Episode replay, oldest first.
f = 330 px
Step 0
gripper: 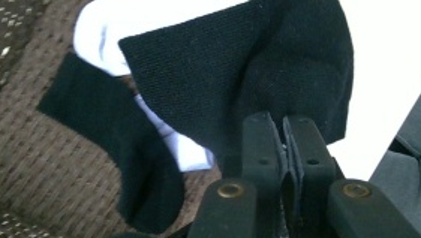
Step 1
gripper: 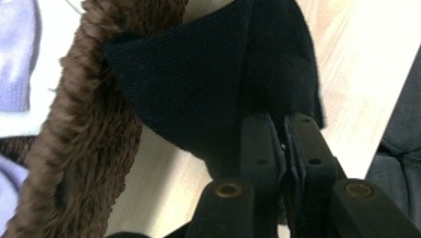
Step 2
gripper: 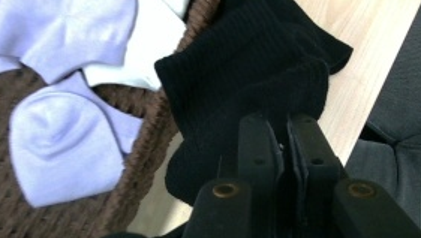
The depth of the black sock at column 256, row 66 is 151 mm.
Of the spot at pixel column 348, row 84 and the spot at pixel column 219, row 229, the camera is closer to the spot at pixel column 219, row 229.
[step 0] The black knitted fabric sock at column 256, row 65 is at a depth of 144 mm.
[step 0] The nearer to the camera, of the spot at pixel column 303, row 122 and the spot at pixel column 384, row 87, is the spot at pixel column 303, row 122.
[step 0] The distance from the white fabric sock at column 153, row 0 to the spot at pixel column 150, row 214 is 221 mm.
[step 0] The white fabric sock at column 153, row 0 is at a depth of 331 mm.
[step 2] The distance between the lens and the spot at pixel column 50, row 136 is 265 mm.
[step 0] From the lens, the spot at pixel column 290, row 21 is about 138 mm away.
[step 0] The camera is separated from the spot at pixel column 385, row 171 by 466 mm.
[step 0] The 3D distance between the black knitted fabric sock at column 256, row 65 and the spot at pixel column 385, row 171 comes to 417 mm.
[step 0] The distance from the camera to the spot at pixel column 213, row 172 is 358 mm.
